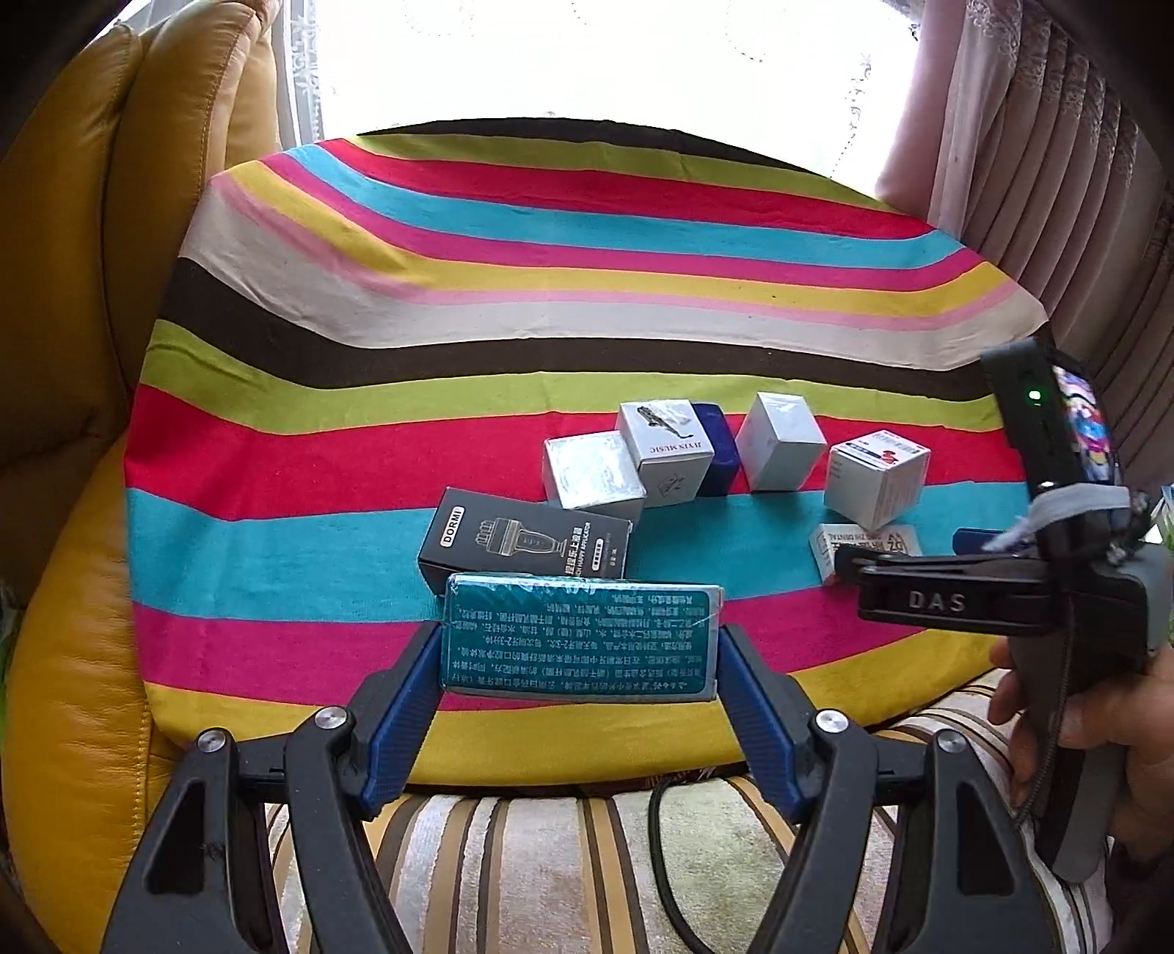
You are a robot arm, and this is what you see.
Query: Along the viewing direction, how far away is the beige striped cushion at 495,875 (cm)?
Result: 10.5
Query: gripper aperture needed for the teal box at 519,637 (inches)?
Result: 1.2
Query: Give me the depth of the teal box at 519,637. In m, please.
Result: 0.103
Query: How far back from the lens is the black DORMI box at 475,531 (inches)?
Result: 7.1
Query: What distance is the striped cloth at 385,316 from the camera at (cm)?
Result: 32.2
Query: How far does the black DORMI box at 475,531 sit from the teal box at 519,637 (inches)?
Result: 3.3
